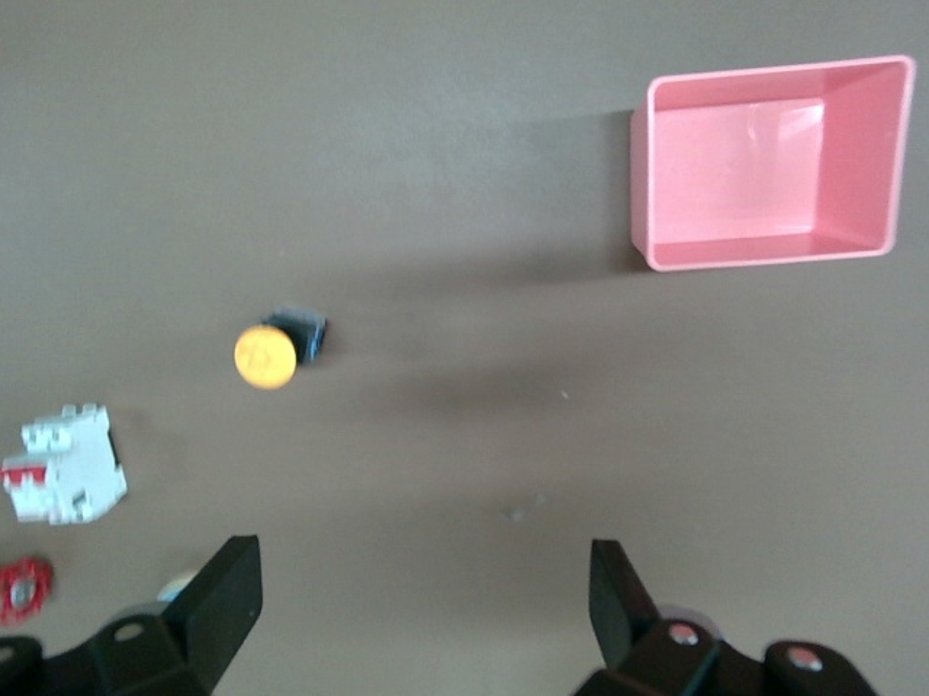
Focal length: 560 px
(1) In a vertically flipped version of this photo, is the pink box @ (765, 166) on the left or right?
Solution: right
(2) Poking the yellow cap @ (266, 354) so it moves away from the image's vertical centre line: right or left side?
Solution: right
